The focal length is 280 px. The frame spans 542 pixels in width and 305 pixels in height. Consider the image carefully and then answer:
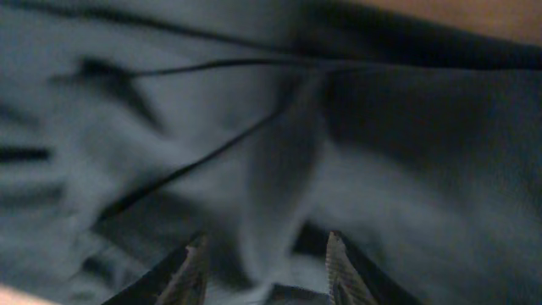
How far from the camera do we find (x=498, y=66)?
0.133 metres

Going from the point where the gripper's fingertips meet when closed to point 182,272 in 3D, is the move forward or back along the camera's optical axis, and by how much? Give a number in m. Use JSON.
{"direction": "back", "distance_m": 0.025}

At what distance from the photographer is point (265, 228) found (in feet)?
0.526

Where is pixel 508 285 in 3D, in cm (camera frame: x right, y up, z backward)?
(13.8, -7.7, -15.7)

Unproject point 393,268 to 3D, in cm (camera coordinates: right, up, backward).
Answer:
(7.5, -7.0, -16.3)

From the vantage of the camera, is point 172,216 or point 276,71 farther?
point 172,216

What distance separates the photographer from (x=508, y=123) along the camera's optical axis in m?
0.138

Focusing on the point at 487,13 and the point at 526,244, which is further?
the point at 526,244

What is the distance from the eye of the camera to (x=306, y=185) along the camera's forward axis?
0.504 ft

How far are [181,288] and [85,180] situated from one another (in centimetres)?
12.4

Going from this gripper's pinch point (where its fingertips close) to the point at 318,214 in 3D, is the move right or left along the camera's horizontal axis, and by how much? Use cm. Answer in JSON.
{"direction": "right", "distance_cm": 2.9}

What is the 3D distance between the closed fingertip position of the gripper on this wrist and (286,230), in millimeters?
67

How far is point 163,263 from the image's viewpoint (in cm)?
7.0

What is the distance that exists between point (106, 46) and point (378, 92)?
14.3cm

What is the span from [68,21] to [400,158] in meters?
0.185

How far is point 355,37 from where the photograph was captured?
0.441 ft

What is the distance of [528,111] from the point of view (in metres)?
0.136

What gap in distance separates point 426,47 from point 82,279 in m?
0.247

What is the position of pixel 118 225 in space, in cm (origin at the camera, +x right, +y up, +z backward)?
(-9.3, -4.6, -16.8)

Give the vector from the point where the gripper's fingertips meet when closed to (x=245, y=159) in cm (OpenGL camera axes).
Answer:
(-1.3, 3.0, -5.8)

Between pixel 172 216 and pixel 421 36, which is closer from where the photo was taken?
pixel 421 36

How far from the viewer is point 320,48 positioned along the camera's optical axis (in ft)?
0.448

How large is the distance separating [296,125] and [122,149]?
0.324 feet

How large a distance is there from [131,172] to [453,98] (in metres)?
0.178

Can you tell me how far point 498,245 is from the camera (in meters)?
0.153
